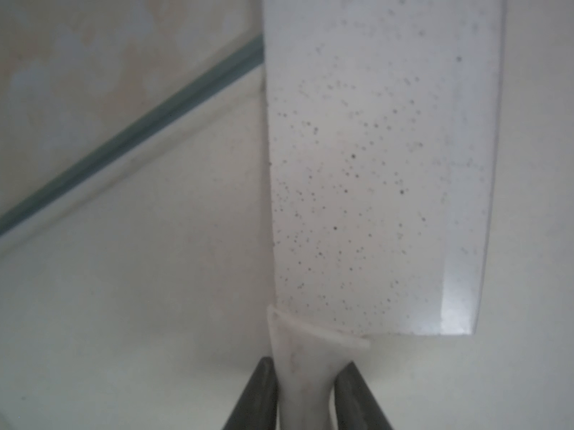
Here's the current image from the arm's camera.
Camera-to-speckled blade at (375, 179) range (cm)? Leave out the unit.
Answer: 7.5
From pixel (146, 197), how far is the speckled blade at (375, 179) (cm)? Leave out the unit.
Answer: 8.0
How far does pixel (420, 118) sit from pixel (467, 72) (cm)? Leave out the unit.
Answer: 1.5
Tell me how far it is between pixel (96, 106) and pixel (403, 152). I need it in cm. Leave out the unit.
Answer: 10.4
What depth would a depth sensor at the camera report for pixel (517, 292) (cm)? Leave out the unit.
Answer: 7.9
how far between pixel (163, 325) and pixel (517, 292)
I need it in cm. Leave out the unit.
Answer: 13.0
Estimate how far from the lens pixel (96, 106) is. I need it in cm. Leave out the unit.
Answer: 8.7
